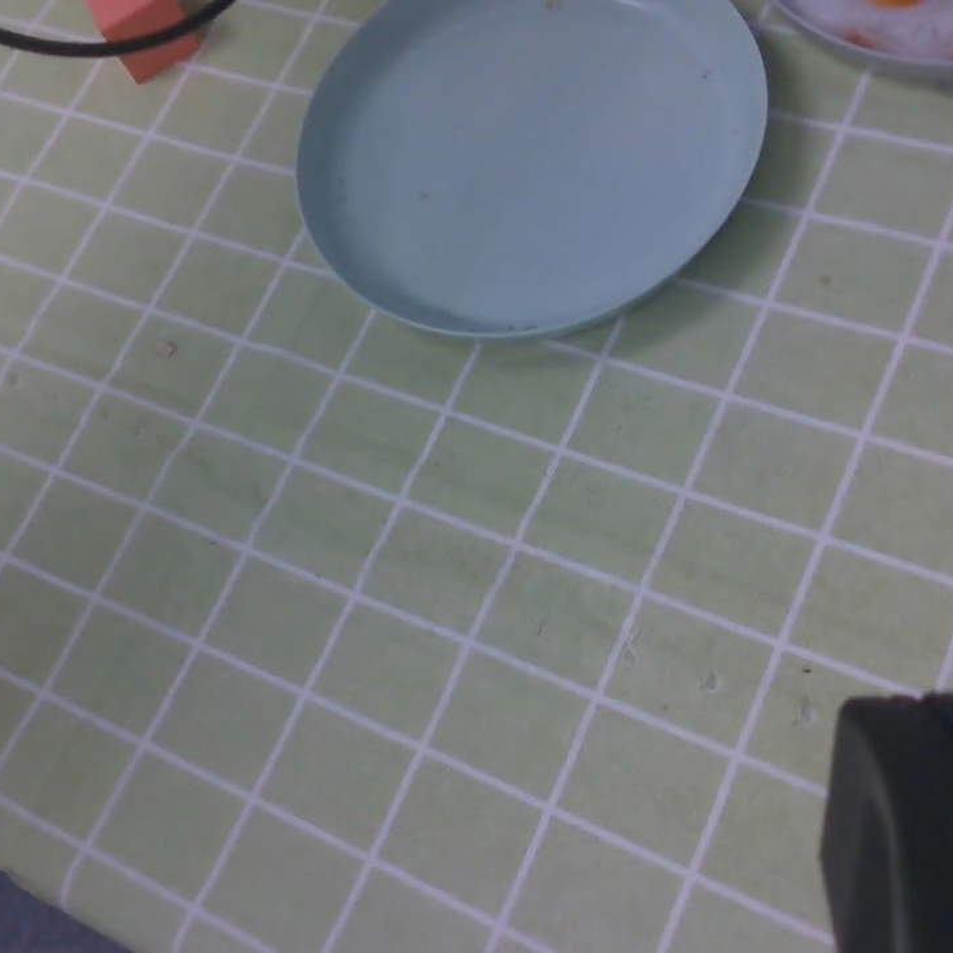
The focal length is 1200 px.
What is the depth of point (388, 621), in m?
0.428
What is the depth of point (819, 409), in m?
0.417
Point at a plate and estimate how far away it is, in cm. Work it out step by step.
Position in the image: (531, 140)
Opposite edges: (297, 169), (752, 169)
Apparent size = 752 - 297 = 455 px
Physical size ≈ 18.1 cm
Depth = focal length * physical size / apparent size = 1200 * 18.1 / 455 = 47.7 cm
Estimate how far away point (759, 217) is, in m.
0.452
